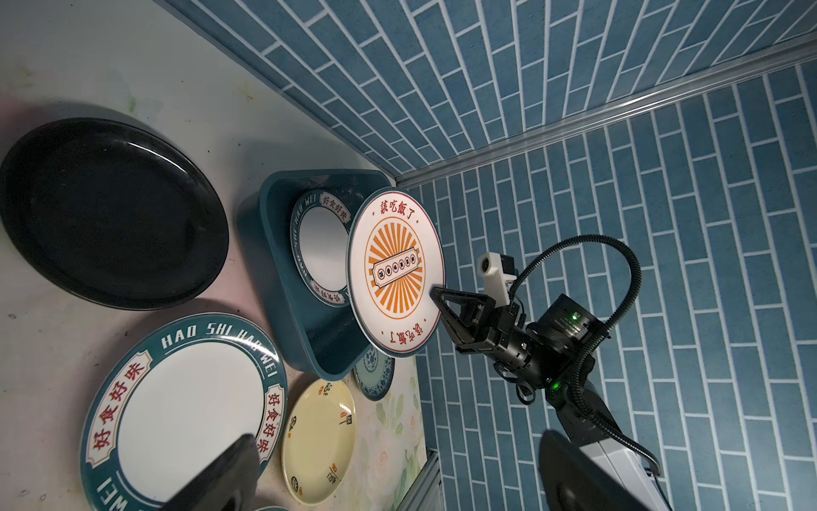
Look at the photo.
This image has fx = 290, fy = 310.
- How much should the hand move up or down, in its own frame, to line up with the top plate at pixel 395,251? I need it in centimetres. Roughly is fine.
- down: 3 centimetres
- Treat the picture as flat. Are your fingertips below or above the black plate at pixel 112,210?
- below
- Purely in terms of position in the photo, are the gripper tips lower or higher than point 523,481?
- higher
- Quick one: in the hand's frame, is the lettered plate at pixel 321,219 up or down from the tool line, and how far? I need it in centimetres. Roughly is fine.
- down: 4 centimetres
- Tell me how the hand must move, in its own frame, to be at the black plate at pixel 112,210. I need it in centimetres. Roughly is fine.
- left: 23 centimetres; up: 3 centimetres; forward: 18 centimetres
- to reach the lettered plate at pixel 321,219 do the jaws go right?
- no
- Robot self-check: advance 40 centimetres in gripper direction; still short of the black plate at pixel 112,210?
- no
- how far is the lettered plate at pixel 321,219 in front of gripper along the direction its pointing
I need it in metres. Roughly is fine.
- 0.38 metres
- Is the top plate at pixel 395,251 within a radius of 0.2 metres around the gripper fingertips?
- no
